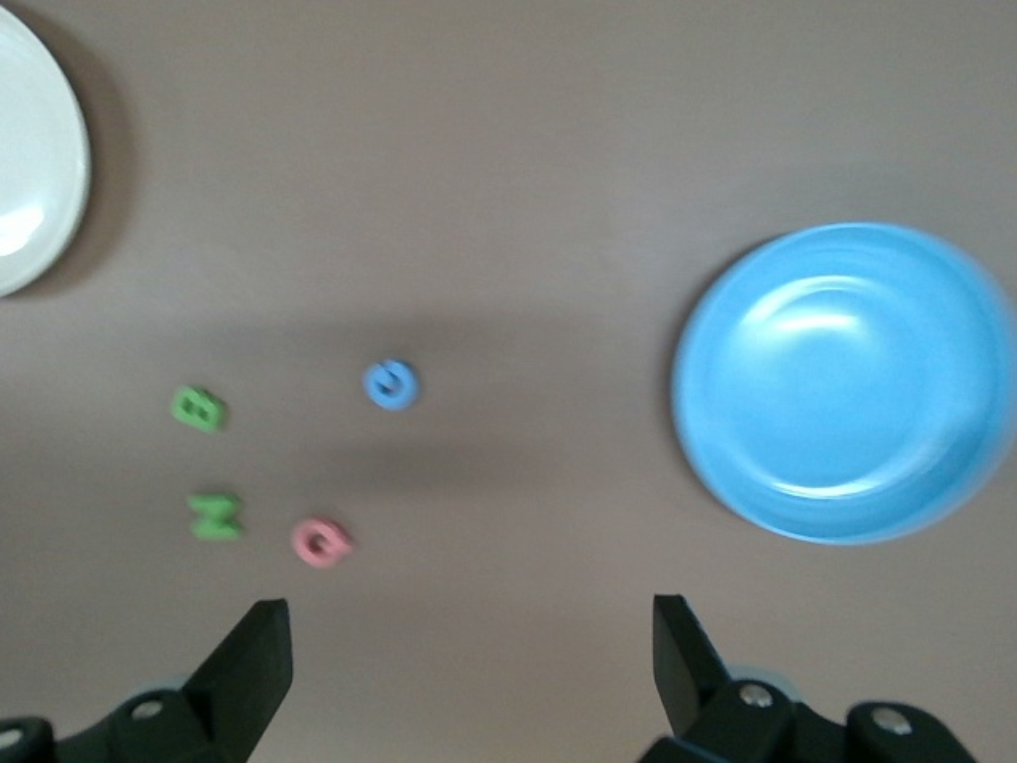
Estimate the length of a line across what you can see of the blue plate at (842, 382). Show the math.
Actual size ≈ 19.6 cm
Opposite edges: (844, 224), (844, 542)
Size in pixels = 542 - 224 = 318 px
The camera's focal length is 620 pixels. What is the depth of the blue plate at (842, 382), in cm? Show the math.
Distance from the camera = focal length * actual size / size in pixels = 620 * 19.6 / 318 = 38.2 cm
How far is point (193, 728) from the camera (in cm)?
9.8
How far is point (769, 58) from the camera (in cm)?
37.4
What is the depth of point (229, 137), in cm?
41.0
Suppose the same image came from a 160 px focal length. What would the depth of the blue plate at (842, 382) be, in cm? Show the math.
Distance from the camera = focal length * actual size / size in pixels = 160 * 19.6 / 318 = 9.9 cm
